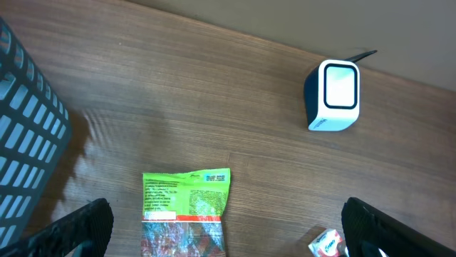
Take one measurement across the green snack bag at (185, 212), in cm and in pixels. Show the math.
Physical size ≈ 12.2 cm
Endpoints: (142, 212), (222, 212)
Size in the image = 222 - 142 = 80 px
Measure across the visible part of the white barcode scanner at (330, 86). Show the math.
Physical size ≈ 10.4 cm
Endpoints: (306, 79), (359, 94)
Size in the image = √((359 - 306)² + (94 - 79)²) = 55 px
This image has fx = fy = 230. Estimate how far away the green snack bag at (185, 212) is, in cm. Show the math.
Depth = focal length · physical size / size in the image = 230 · 12.2 / 80 = 35.1 cm
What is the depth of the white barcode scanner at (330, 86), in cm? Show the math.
Depth = focal length · physical size / size in the image = 230 · 10.4 / 55 = 43.5 cm
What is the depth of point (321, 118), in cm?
43.3
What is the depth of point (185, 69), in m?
0.471
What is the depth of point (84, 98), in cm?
41.2
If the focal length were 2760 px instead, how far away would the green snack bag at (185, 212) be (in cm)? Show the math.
Depth = focal length · physical size / size in the image = 2760 · 12.2 / 80 = 420.9 cm
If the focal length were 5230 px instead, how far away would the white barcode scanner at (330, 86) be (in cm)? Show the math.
Depth = focal length · physical size / size in the image = 5230 · 10.4 / 55 = 988.9 cm
